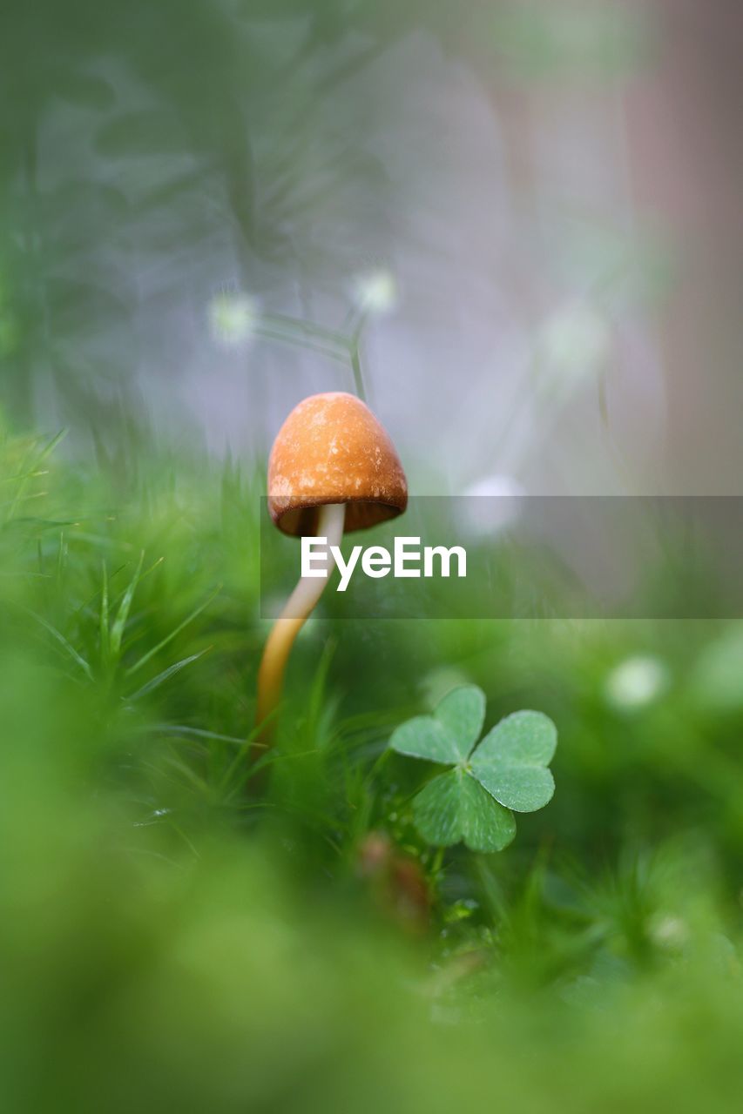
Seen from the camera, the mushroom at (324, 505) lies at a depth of 14.3 centimetres.
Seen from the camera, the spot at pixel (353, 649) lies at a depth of 16.9 centimetres.
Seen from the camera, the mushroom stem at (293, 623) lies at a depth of 14.0 centimetres.
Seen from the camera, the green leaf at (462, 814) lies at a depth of 12.4 centimetres.
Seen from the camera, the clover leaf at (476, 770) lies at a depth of 13.0 centimetres.
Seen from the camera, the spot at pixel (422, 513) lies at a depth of 20.6 centimetres.
